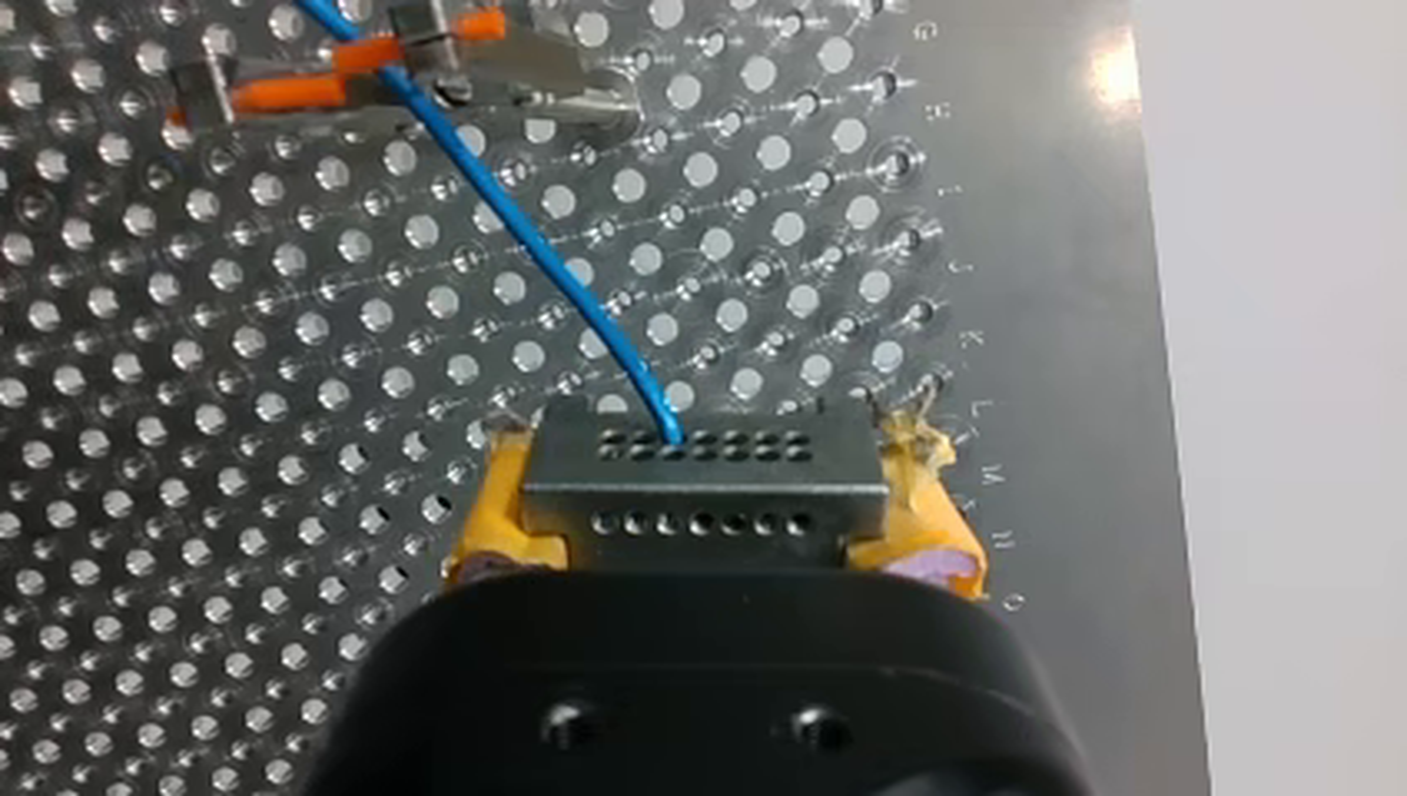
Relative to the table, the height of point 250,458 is 0.0cm.
